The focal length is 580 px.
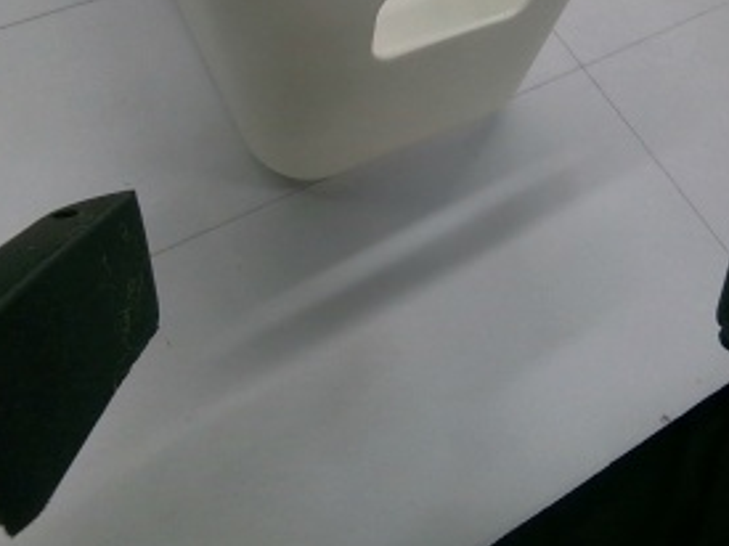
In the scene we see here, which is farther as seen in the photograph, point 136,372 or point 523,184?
point 523,184

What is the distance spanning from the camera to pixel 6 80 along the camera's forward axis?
0.585ft

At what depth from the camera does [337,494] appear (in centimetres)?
14.2

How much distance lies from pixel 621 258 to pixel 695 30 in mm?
101

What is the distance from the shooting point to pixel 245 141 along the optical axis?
0.17m

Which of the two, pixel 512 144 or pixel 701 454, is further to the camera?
pixel 512 144

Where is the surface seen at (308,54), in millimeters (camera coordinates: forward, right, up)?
(110, -11, 42)

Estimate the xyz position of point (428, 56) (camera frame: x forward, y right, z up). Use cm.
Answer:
(12.8, 1.4, 4.9)

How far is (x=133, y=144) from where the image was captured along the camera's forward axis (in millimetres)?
173

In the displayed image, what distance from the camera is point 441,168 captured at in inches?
6.91

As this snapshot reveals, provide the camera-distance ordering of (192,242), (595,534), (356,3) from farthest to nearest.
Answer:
1. (192,242)
2. (595,534)
3. (356,3)

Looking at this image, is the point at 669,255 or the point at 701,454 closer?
the point at 701,454

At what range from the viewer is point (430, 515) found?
141 mm

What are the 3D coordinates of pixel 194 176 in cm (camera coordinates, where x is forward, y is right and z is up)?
(17.0, -4.9, 2.8)

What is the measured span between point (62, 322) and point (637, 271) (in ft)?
0.50

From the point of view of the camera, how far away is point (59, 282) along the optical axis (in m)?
0.07

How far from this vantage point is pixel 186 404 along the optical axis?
148mm

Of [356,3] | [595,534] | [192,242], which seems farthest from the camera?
[192,242]

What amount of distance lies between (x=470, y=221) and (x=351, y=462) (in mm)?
76

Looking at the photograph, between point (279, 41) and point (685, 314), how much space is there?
13.5 cm

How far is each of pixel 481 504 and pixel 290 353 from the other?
6.2 cm

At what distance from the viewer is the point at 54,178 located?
0.17m

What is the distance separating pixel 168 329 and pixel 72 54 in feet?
0.32
